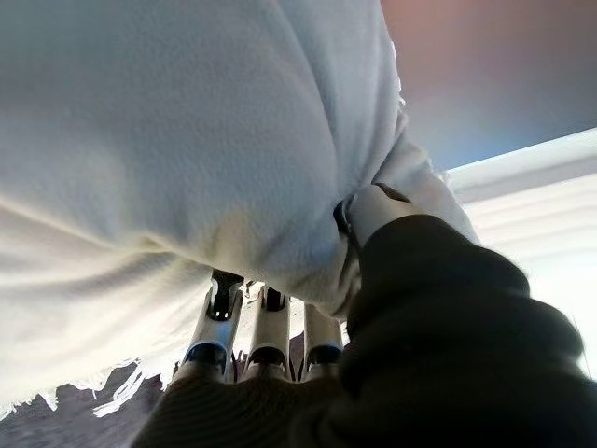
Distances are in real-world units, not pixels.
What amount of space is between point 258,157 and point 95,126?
35 mm

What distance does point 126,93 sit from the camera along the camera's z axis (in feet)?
0.202

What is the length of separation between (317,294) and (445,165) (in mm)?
768

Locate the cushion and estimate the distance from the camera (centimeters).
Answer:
[187,121], 6.4 centimeters

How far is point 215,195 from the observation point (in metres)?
0.066

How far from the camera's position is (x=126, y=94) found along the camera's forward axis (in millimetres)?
62

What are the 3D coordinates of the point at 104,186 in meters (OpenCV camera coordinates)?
(-0.043, -0.010, 0.065)

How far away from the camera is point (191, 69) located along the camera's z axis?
64 mm

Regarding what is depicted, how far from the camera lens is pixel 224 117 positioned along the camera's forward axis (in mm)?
65

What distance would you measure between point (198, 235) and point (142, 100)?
32 millimetres

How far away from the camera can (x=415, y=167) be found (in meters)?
0.098

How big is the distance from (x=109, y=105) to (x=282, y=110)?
0.037m

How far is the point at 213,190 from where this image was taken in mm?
66

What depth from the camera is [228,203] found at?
0.067m

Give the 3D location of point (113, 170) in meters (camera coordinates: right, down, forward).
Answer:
(-0.041, -0.013, 0.064)
